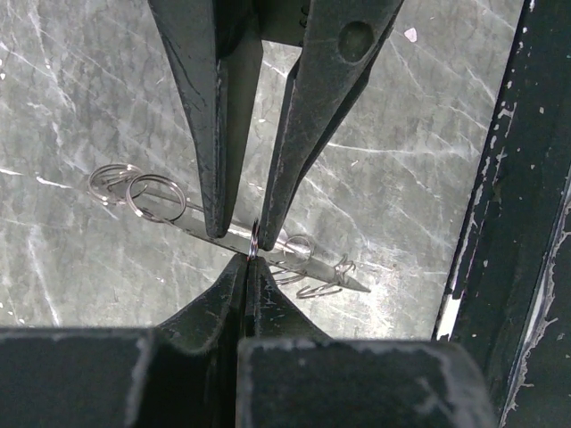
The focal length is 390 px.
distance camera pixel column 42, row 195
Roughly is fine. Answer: approx. 28 cm
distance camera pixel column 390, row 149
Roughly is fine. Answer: approx. 29 cm
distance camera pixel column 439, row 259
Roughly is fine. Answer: approx. 29 cm
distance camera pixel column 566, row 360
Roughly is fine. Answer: approx. 29 cm
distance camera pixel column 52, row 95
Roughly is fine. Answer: approx. 28 cm
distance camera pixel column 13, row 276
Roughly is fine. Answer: approx. 28 cm
